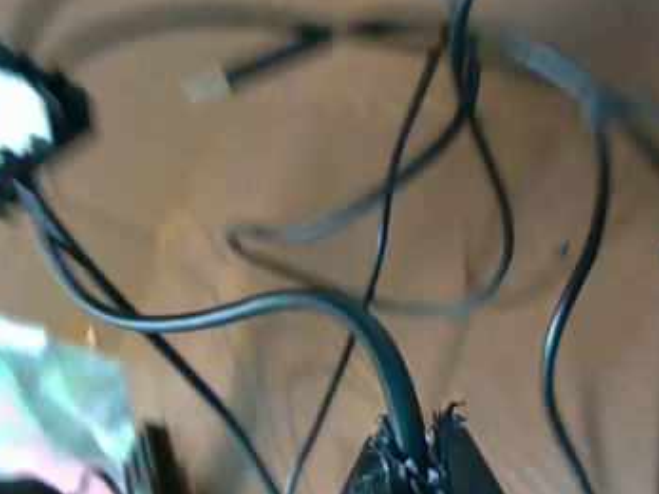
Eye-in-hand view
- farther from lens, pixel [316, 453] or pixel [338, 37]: pixel [338, 37]
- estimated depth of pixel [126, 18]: 912 millimetres
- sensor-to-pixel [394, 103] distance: 482 millimetres
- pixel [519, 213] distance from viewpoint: 311 millimetres
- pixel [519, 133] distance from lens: 335 millimetres
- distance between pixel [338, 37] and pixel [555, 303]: 463 millimetres
